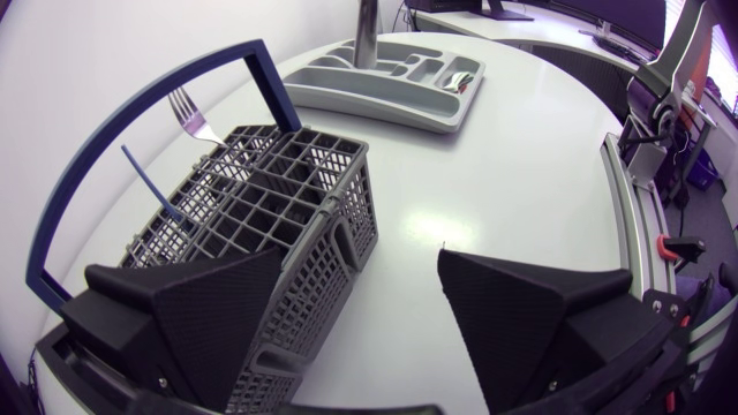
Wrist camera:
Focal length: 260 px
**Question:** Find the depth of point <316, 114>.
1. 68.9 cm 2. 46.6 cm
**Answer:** 2

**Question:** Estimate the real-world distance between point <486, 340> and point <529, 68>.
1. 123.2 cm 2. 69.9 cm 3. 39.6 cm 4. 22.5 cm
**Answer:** 2

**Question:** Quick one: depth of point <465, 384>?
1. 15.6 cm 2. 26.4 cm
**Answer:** 1

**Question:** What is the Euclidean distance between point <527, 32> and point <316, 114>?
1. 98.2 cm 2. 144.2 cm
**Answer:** 1

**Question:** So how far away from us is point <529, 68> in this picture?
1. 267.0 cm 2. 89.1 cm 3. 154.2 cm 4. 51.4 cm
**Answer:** 4

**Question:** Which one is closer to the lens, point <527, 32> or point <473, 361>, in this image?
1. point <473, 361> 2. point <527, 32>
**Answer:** 1

